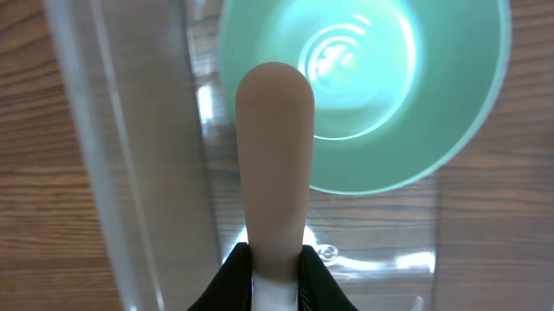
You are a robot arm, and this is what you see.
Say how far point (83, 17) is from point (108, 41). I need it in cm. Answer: Between point (83, 17) and point (108, 41), the distance is 1.9 cm.
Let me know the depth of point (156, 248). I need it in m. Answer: Measured from the camera, point (156, 248) is 0.209 m away.
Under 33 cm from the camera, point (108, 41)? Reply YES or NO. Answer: YES
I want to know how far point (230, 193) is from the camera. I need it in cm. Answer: In this image, the depth of point (230, 193) is roughly 19.9 cm.
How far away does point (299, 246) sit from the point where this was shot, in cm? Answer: The camera is separated from point (299, 246) by 9.1 cm.
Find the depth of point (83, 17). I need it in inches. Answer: Point (83, 17) has a depth from the camera of 6.7 in.
